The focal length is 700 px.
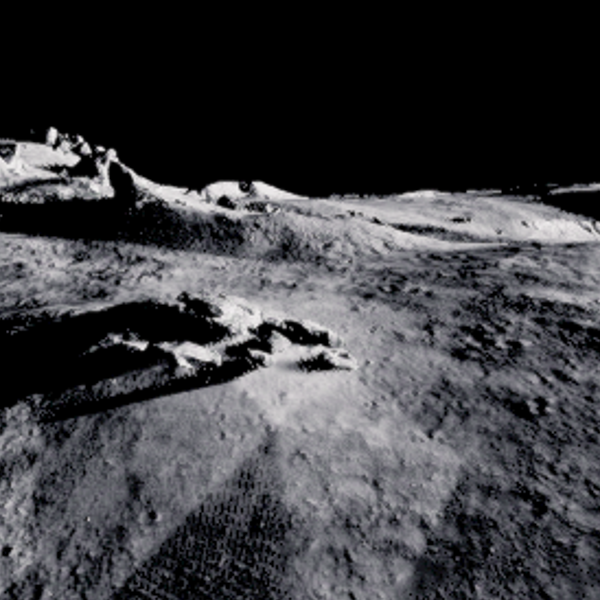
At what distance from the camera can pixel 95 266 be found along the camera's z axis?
41612 mm

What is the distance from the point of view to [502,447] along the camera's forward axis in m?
13.1

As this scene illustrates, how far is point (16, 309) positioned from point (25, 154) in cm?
5997

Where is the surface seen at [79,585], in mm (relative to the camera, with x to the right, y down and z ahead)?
(-2982, 4063, 11170)

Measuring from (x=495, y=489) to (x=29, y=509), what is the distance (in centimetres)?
773

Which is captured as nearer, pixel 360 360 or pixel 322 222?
pixel 360 360

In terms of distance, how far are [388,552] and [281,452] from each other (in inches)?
139

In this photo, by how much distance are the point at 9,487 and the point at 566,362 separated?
12.3m

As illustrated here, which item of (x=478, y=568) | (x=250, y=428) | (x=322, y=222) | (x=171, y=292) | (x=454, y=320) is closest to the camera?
(x=478, y=568)

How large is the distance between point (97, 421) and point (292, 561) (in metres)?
6.28

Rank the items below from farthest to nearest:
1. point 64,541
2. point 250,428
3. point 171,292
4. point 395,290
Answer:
point 171,292 → point 395,290 → point 250,428 → point 64,541

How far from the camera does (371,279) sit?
32191 millimetres

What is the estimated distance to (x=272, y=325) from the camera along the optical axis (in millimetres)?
20412

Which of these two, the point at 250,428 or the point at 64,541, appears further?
the point at 250,428

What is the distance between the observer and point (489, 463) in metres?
12.7

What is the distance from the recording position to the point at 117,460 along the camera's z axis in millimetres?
14022

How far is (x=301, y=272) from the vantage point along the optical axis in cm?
3713

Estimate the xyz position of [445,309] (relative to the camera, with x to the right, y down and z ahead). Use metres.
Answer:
(5.08, 0.35, 23.51)

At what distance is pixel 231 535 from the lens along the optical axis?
1157 centimetres

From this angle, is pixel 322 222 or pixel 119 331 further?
pixel 322 222

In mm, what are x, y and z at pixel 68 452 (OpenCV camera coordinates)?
(-4104, 2802, 14451)

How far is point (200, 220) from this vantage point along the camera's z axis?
4967 centimetres

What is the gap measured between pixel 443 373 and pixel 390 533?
677 cm
